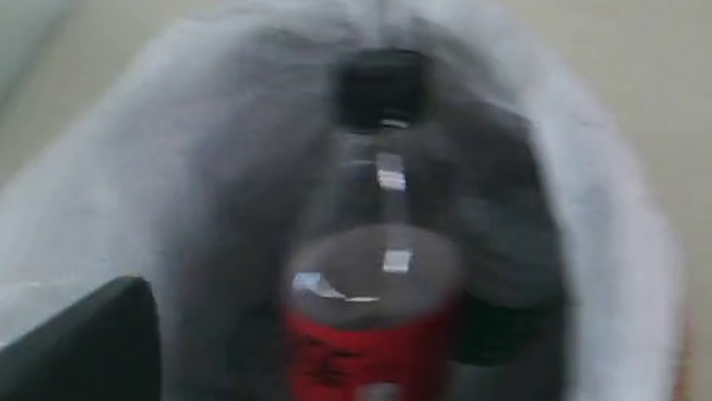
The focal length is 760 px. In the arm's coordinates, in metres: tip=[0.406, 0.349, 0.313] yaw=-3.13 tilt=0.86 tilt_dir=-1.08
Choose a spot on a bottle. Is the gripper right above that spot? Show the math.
Bottle: pixel (367, 311)
Spot straight below the gripper: (599, 365)
Gap right in the image: about -0.094 m
Gap up in the image: about 0.023 m
Image right, in the arm's axes = (cos(yaw), sin(yaw)) = (cos(-3.13), sin(-3.13)) = (-1.000, -0.012)
Image up, in the arm's axes = (-sin(yaw), cos(yaw)) = (0.012, -1.000)
Move = gap right * image right + gap up * image up = -0.094 * (-1.000, -0.012) + 0.023 * (0.012, -1.000) = (0.094, -0.022) m
Target = tip + move = (0.406, 0.349) + (0.094, -0.022) = (0.500, 0.327) m
Distance to move = sqrt(0.094^2 + (-0.022)^2) = 0.097 m
Lined up (within 0.02 m)? 0.097 >= 0.02, so no
